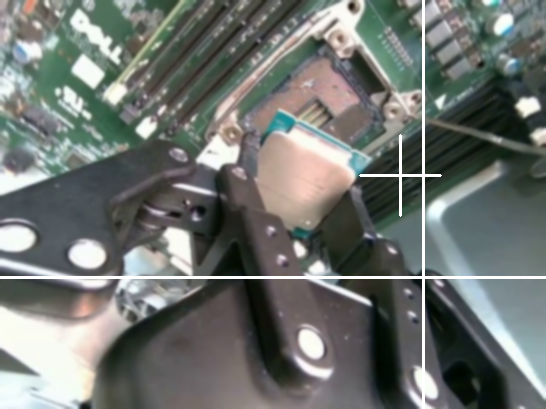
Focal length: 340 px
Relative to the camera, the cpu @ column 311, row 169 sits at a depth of 6 in.
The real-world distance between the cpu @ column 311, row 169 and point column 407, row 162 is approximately 3 in.
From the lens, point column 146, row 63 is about 6 in away.
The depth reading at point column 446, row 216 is 8 in.
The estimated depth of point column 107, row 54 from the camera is 6 in.
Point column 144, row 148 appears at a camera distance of 4 in.
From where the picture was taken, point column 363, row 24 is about 6 in away.
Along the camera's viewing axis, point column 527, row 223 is 6 in out.
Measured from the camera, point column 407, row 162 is 8 in away.
